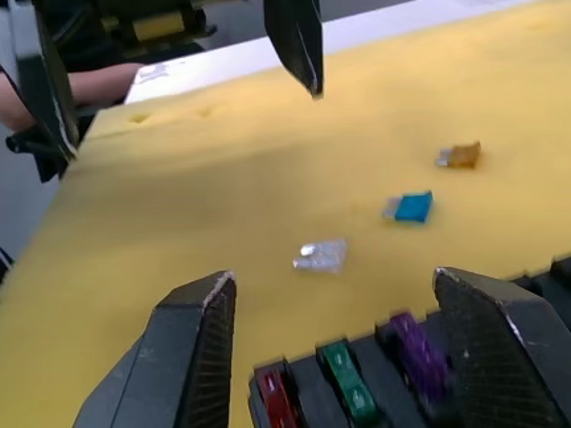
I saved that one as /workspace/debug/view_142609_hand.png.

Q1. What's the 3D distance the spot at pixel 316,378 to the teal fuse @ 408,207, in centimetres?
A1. 11.2

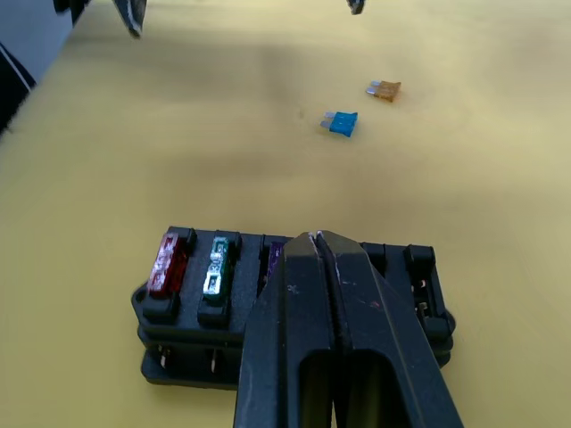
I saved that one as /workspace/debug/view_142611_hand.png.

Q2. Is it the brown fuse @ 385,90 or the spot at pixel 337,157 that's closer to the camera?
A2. spot at pixel 337,157

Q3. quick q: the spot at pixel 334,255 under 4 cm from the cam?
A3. no

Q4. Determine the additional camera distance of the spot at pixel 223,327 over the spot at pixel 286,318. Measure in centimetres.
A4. 3.9

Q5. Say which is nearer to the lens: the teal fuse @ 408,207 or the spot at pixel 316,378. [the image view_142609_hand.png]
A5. spot at pixel 316,378

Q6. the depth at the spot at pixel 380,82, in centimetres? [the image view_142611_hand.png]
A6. 22.0

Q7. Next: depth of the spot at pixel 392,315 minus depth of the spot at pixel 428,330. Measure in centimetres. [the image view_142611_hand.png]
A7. -3.7

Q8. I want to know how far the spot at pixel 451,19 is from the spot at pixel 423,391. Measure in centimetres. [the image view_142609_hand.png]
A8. 49.5

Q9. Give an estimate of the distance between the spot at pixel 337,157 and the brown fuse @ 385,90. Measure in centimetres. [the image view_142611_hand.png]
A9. 6.8

